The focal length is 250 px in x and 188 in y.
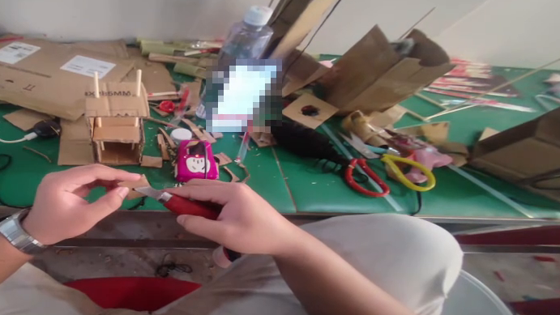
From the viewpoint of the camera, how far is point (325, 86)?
76.7 centimetres

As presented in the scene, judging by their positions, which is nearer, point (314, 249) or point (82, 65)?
point (314, 249)

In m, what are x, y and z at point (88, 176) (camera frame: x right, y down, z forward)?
(-0.170, 0.020, 0.202)

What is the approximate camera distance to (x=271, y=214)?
0.881 feet

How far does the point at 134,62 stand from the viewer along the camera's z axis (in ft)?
1.838

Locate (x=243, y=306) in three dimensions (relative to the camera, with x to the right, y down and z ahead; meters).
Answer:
(-0.038, 0.281, 0.362)

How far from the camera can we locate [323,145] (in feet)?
1.795

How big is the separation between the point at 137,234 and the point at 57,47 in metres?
0.871

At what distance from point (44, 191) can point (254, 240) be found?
213 millimetres

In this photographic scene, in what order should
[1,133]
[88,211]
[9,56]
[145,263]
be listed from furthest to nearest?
[145,263], [9,56], [1,133], [88,211]

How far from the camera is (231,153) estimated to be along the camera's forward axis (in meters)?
0.497

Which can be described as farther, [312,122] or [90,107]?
[312,122]

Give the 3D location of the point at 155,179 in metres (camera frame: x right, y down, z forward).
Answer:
(-0.185, 0.042, 0.388)

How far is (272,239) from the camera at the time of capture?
0.256 metres

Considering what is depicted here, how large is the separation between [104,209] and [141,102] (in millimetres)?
187

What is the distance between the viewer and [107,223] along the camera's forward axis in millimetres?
855

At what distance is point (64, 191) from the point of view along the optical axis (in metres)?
0.185

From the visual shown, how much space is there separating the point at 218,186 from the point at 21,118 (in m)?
0.419

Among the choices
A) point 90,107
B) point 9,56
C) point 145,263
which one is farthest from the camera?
point 145,263

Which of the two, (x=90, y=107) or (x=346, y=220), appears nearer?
(x=90, y=107)

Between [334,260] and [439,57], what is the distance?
544 millimetres

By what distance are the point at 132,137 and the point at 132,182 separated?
129 millimetres

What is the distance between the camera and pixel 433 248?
1.426 feet
